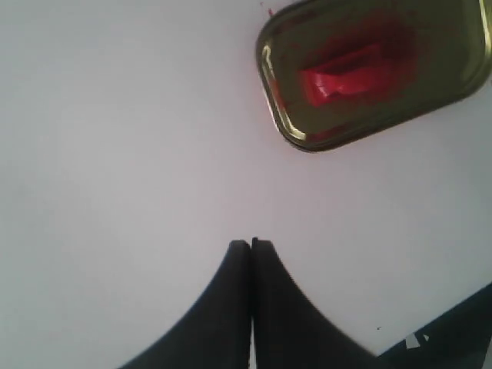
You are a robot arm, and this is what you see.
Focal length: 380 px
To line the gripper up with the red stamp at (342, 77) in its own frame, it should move 5.6cm right and 4.3cm up.
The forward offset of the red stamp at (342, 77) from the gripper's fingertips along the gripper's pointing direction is 12.7cm.
